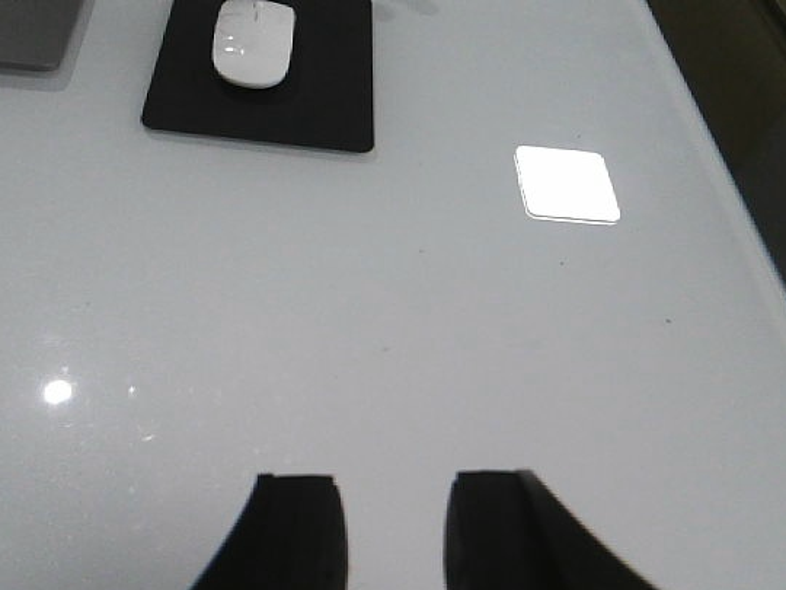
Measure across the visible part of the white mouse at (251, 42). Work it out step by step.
Physical size ≈ 5.6 cm
Endpoints: (215, 36), (289, 49)
Apparent size = sqrt((289 - 215)^2 + (49 - 36)^2) = 75 px
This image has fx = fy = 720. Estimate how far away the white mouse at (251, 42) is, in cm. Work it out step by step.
Depth = focal length * physical size / apparent size = 720 * 5.6 / 75 = 53.8 cm
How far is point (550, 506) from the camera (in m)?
0.099
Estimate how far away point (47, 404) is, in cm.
37.0
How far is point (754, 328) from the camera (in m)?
0.479
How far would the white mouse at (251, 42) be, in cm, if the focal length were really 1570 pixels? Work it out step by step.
Depth = focal length * physical size / apparent size = 1570 * 5.6 / 75 = 117.2 cm
